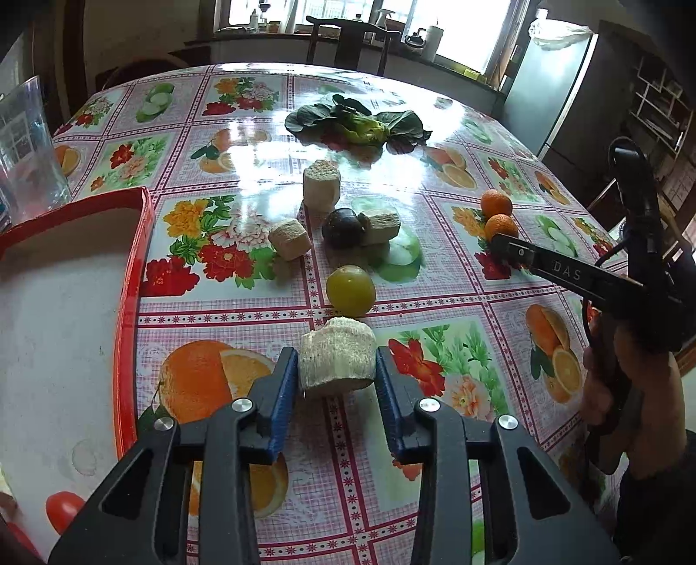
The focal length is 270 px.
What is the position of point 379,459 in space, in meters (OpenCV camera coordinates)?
(0.021, 0.083, 0.107)

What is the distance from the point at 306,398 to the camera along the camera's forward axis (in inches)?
4.70

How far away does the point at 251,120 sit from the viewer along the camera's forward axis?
257mm

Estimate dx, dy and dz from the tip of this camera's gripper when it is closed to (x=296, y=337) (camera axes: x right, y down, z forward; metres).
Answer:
(-0.019, -0.008, 0.006)

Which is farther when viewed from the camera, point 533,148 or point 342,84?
point 533,148

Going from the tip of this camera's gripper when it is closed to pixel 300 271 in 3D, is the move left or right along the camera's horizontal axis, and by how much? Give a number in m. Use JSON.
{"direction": "left", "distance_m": 0.020}

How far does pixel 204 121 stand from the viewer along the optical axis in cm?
24.3

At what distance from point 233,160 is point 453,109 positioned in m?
0.412

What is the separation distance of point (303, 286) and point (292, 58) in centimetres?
142.7

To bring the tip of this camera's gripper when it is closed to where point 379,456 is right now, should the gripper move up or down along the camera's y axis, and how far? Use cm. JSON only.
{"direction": "down", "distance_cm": 4.7}

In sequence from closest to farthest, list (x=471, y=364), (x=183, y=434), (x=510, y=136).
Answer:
(x=183, y=434) < (x=471, y=364) < (x=510, y=136)

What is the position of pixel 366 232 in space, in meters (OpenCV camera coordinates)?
(0.021, -0.034, 0.170)

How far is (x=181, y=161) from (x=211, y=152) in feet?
0.103

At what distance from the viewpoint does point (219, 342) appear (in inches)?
5.00

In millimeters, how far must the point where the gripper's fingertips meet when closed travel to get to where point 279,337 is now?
30

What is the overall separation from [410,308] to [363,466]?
9.6 centimetres

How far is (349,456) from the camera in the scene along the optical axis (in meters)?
0.106

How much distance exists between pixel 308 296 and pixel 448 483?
12.2 cm

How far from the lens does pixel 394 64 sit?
1.047m

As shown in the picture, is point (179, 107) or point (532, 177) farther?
point (532, 177)

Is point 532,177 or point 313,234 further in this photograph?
point 532,177

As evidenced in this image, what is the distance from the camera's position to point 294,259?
16.7cm

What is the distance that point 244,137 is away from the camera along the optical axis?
0.790 feet

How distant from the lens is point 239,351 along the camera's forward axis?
0.126 m

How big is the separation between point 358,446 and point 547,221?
353 mm

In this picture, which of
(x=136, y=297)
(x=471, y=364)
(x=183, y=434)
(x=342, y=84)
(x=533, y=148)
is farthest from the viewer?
(x=533, y=148)

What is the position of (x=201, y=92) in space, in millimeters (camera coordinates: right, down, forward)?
(-177, -257, 255)
